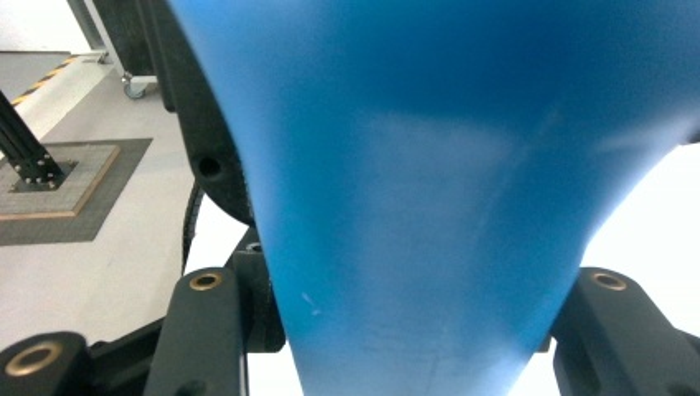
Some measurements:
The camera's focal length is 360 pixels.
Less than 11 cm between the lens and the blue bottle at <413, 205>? yes
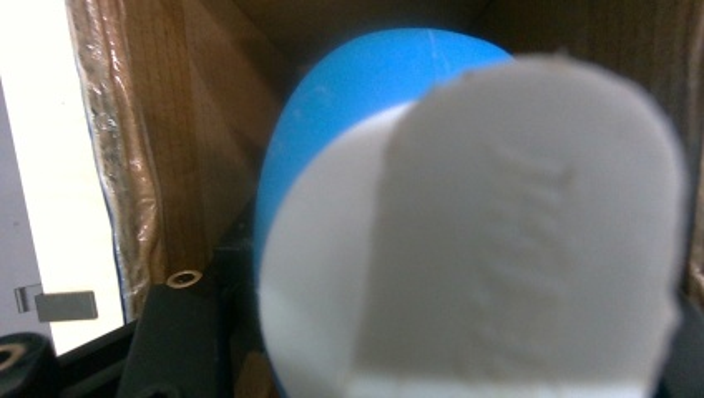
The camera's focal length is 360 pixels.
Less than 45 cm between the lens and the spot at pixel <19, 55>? yes
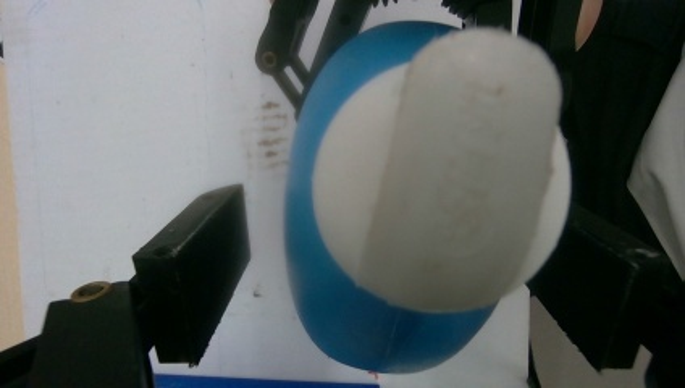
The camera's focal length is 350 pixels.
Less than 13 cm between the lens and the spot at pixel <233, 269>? yes
